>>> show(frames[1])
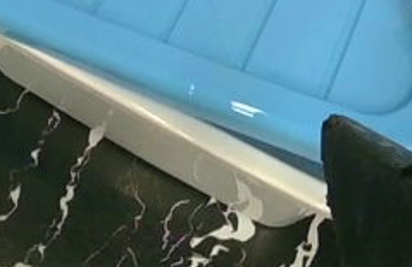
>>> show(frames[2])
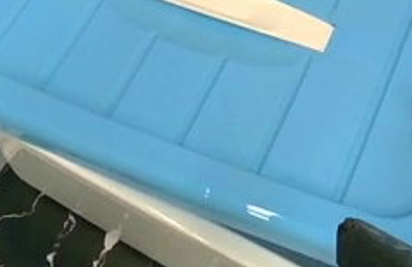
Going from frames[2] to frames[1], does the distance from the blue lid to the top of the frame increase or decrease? decrease
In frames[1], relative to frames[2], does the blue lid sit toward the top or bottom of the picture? top
